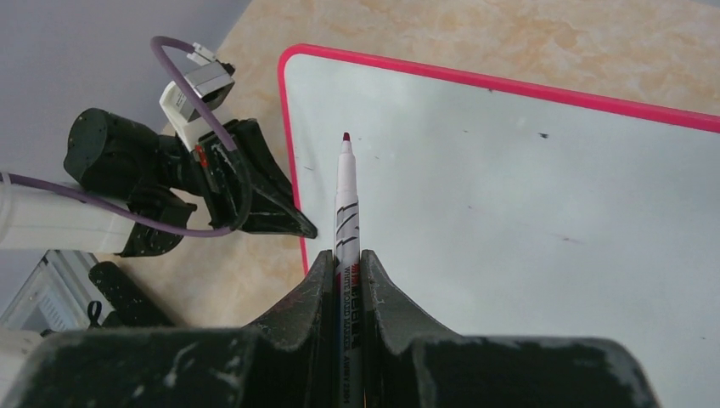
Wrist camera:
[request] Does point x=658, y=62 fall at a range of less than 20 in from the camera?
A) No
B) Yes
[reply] B
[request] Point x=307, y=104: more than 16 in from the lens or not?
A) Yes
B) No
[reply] B
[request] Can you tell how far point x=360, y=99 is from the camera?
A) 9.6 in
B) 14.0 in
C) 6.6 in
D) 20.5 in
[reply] A
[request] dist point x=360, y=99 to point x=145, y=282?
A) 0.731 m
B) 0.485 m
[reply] B
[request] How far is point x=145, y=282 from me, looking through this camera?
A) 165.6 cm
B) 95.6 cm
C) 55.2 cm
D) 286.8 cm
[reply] C
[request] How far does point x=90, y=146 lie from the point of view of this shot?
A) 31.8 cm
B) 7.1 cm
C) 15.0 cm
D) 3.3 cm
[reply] A
